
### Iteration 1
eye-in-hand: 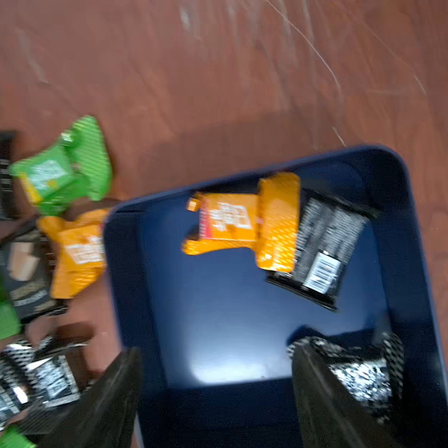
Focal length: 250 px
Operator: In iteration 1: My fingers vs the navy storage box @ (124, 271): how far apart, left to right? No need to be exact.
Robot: 7 cm left.

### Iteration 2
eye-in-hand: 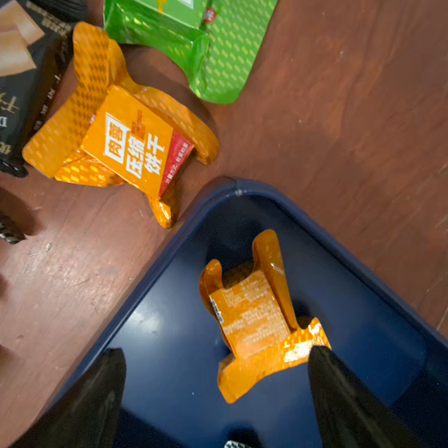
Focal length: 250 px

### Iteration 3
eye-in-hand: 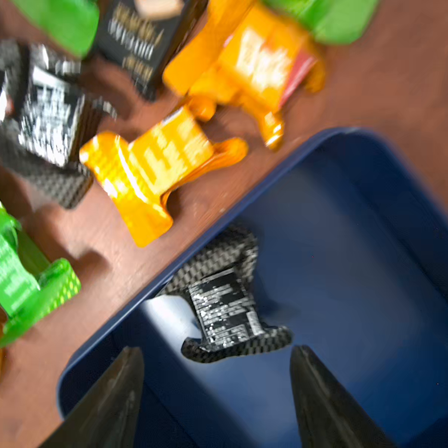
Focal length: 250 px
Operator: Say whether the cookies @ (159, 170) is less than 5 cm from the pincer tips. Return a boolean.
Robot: False
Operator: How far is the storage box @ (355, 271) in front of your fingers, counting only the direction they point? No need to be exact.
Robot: About 6 cm.
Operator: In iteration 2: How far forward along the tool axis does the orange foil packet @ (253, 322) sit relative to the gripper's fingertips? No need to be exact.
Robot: About 3 cm.
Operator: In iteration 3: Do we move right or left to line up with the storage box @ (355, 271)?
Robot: Right.
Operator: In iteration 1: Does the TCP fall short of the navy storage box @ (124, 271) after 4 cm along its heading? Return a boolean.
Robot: True
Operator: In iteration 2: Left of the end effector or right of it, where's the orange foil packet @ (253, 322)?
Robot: Right.
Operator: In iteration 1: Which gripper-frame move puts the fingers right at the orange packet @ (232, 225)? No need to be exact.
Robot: 1 cm right; 0 cm up; 10 cm forward.
